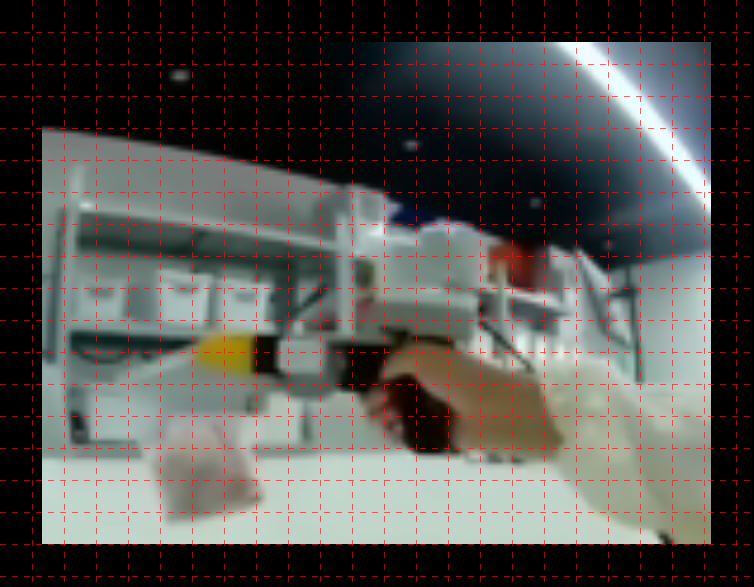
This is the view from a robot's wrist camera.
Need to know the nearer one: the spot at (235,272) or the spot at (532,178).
spot at (235,272)
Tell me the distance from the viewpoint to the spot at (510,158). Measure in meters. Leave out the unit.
3.66
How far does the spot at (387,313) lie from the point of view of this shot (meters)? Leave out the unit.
0.34
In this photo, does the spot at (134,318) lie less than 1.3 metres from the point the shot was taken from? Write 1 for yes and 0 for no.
0
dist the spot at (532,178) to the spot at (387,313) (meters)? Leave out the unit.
3.85
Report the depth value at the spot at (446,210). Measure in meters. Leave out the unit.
4.24
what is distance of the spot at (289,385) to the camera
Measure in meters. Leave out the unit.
0.34
